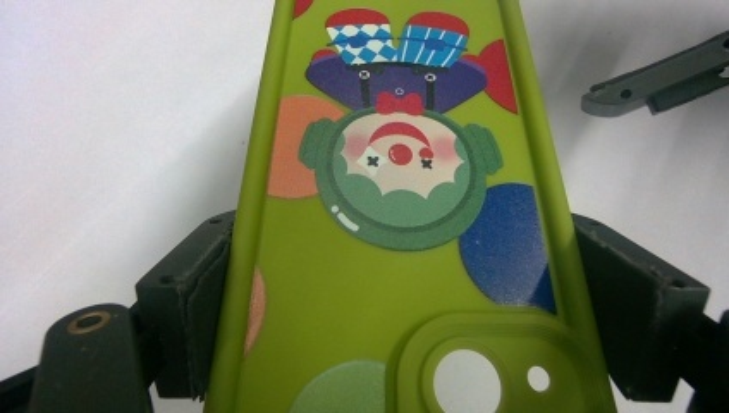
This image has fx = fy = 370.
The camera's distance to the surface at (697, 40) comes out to 225 mm.
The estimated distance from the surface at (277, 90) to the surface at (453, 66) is 43 mm.
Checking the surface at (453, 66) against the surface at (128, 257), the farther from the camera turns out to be the surface at (128, 257).
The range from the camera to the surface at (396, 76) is 89 mm.
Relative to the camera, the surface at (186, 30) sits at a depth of 201 mm.
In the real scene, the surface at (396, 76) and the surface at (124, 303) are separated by 138 mm, point to point.
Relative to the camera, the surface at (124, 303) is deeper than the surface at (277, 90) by 60 mm.
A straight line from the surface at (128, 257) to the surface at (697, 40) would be 332 mm long.
